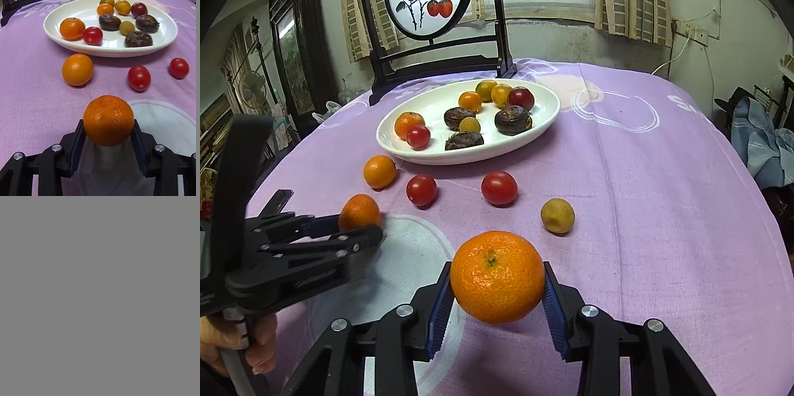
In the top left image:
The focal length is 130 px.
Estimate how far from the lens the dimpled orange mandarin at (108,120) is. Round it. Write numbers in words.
ten centimetres
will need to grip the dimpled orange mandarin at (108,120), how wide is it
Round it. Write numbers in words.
four centimetres
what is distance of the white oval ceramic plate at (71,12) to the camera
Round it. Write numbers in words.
twenty-six centimetres
